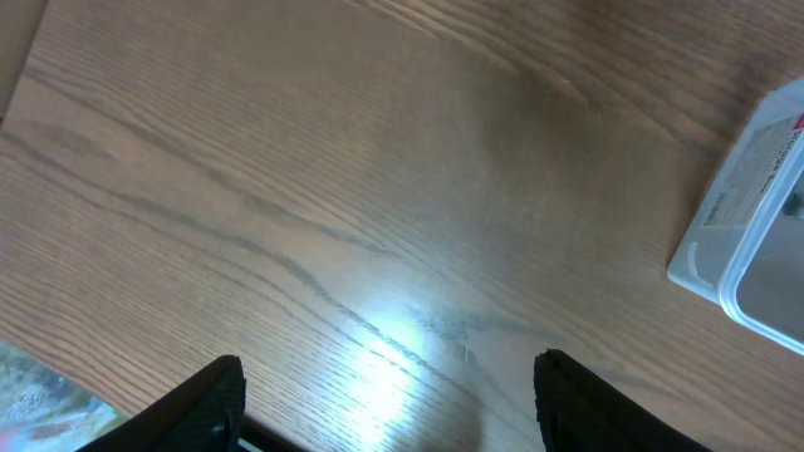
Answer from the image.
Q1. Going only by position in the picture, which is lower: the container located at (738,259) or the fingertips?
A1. The fingertips

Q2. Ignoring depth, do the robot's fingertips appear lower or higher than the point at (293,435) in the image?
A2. Higher

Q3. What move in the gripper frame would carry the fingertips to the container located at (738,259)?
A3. 18.8cm to the right / 4.4cm down / 12.6cm forward

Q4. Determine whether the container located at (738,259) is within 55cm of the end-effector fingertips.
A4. Yes

